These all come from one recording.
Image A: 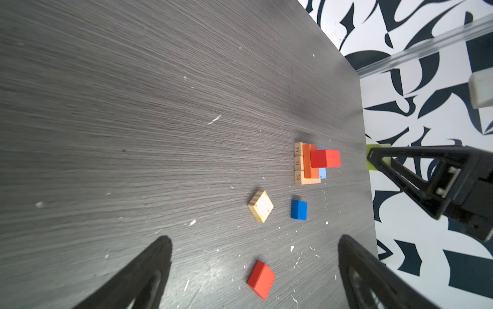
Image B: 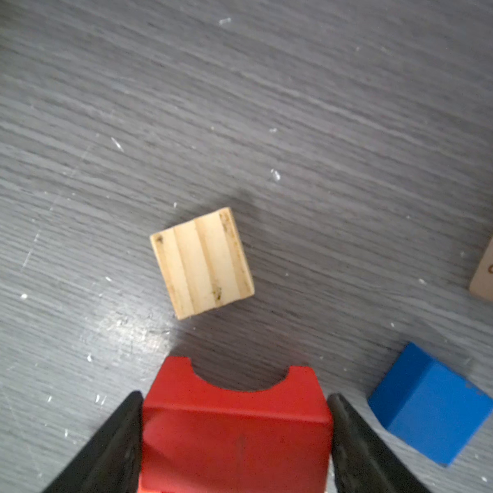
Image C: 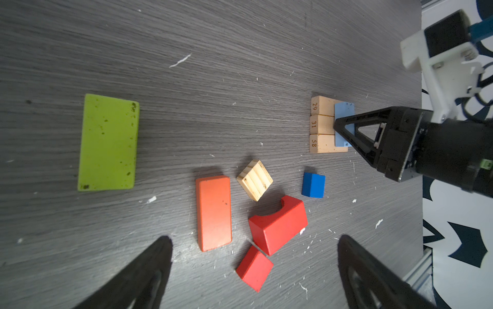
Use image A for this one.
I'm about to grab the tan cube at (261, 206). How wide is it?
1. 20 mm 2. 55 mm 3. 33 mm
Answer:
3
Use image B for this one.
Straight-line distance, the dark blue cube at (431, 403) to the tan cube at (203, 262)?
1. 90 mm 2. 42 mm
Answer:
1
